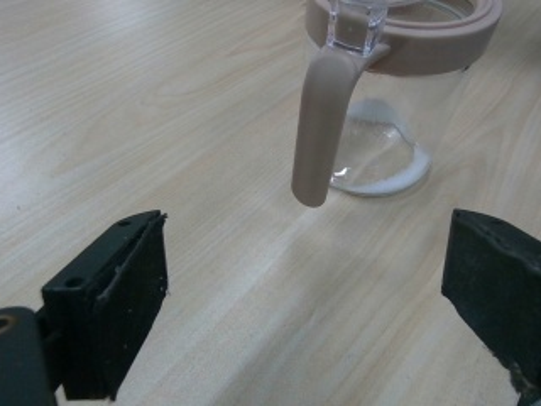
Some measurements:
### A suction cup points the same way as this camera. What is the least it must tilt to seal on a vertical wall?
51°.

